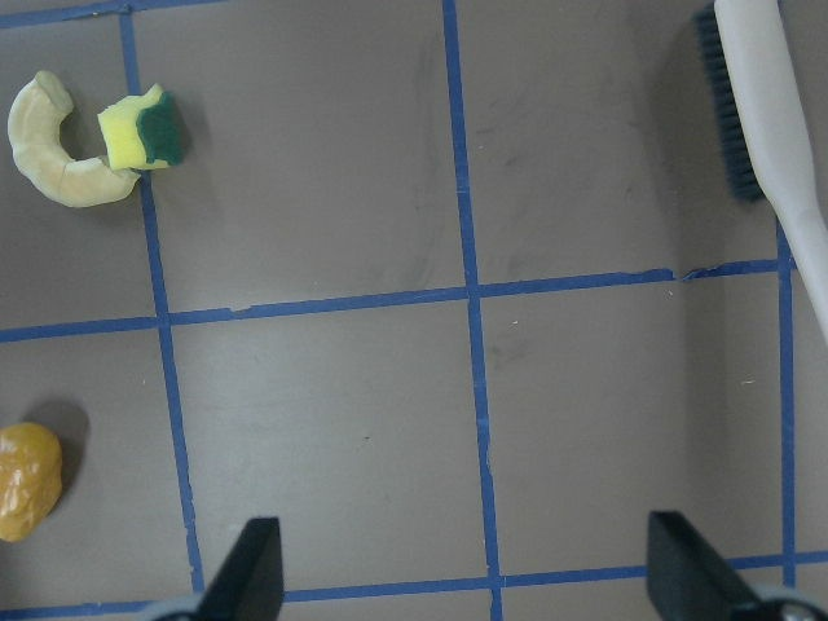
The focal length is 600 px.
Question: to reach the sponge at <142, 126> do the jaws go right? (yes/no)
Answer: no

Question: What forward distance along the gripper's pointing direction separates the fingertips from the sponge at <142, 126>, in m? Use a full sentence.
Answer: In the pointing direction, the distance still to close between the jaws and the sponge at <142, 126> is 0.264 meters.

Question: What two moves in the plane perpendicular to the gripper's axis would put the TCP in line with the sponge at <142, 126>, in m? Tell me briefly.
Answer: It's 0.200 meters left and 0.161 meters up.

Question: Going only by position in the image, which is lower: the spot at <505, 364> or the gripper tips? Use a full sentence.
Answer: In the image, the gripper tips appear lower than the spot at <505, 364>.

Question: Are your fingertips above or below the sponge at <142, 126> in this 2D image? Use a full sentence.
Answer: In the 2D image, the fingertips are below the sponge at <142, 126>.

